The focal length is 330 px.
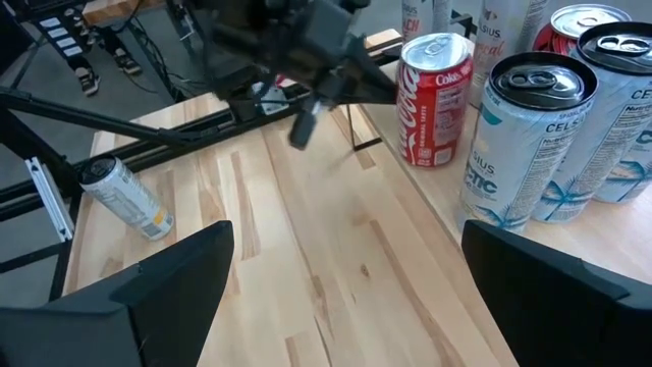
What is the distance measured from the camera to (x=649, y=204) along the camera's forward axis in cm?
28.7

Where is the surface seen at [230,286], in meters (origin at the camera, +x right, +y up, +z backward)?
(-0.133, -0.150, -0.470)

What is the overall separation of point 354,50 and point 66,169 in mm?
588

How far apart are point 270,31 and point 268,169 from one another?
0.323 m

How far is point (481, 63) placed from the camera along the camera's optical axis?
35.3 centimetres

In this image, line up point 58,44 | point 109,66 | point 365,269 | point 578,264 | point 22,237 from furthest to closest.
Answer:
1. point 109,66
2. point 58,44
3. point 22,237
4. point 365,269
5. point 578,264

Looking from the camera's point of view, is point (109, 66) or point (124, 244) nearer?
point (124, 244)

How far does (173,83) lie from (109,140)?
1058 mm

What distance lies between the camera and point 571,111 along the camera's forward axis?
0.566ft

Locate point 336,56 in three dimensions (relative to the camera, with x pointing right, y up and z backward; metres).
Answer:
(0.011, 0.105, -0.278)

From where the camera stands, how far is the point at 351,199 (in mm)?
527

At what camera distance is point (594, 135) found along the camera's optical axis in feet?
0.679

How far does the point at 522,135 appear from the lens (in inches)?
7.36

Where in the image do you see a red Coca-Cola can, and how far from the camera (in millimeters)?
(436,102), 284 millimeters

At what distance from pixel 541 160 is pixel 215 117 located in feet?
2.044

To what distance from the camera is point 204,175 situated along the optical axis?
0.619m

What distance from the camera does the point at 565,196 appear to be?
0.261 metres

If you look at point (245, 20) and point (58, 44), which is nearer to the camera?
point (245, 20)
